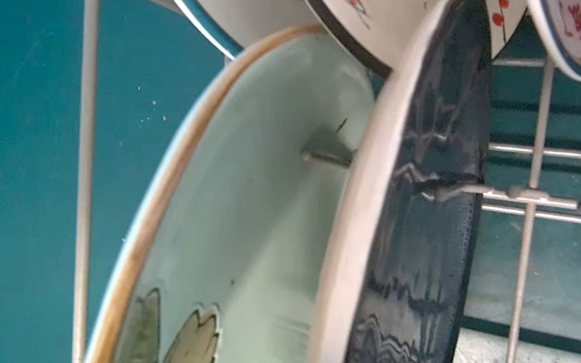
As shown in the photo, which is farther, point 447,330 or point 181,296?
point 447,330

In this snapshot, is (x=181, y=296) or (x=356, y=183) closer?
(x=356, y=183)

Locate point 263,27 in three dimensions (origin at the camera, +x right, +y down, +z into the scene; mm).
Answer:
(-7, -45, 153)

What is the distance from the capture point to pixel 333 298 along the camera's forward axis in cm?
9.3

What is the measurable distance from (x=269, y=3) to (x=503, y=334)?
0.699 ft

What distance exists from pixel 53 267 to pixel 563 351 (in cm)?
39.0

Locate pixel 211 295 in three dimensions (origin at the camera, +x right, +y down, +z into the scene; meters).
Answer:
(-0.020, 0.029, 0.132)

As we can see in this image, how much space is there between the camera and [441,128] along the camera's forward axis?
12.2 cm

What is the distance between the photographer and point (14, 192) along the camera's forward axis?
438 mm

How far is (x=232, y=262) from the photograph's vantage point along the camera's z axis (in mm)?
138

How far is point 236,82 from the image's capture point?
4.70 inches

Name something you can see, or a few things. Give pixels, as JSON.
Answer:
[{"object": "pale green plate", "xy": [193, 258]}, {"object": "black plate", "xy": [414, 272]}]

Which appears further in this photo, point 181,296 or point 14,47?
point 14,47

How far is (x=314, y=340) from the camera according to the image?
9.4 centimetres

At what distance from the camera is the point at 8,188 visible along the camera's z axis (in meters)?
0.442

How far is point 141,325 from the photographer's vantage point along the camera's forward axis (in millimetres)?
106

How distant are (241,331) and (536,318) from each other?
0.606 feet

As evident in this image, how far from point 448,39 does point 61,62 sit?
36.7 centimetres
